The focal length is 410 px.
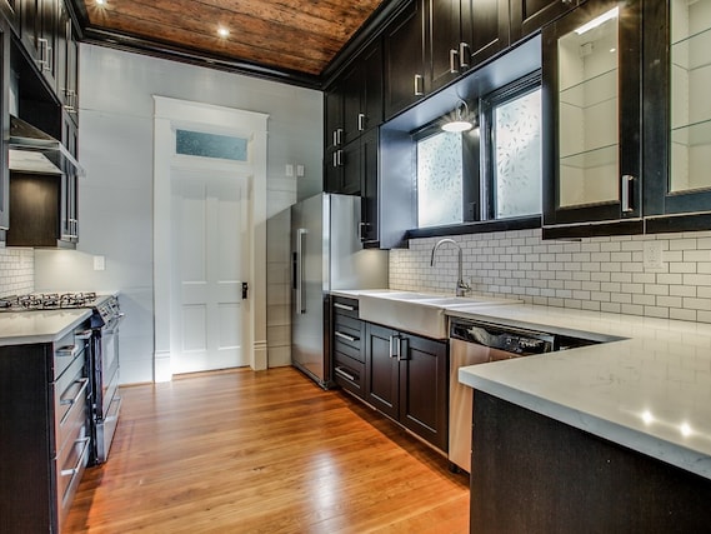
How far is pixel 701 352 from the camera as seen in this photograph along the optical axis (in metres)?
1.21

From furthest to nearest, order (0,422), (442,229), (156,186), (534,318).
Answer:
(156,186), (442,229), (534,318), (0,422)

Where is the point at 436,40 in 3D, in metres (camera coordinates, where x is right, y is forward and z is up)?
(0.55, 2.76, 1.53)

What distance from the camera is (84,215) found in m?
3.62

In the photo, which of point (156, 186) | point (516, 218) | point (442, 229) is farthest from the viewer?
point (156, 186)

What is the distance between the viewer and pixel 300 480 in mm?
2156

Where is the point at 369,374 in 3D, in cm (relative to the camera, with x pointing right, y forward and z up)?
(10, 306, -81)

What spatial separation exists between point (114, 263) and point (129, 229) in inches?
13.3

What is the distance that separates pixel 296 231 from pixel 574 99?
282 centimetres

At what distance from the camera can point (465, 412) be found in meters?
2.13

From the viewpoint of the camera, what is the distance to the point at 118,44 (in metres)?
3.69

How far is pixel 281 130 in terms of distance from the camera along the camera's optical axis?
4477mm

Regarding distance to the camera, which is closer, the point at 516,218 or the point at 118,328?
the point at 516,218

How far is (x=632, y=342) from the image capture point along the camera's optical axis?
1.36m

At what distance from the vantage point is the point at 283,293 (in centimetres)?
446

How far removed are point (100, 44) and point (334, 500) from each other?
4194 millimetres

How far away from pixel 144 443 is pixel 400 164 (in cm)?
291

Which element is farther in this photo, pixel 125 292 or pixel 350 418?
pixel 125 292

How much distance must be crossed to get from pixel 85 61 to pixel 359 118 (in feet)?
8.26

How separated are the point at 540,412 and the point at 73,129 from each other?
398 cm

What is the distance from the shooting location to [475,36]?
241 cm

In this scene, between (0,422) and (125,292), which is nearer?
(0,422)

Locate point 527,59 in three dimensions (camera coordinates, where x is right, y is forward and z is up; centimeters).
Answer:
(97, 231, 117)
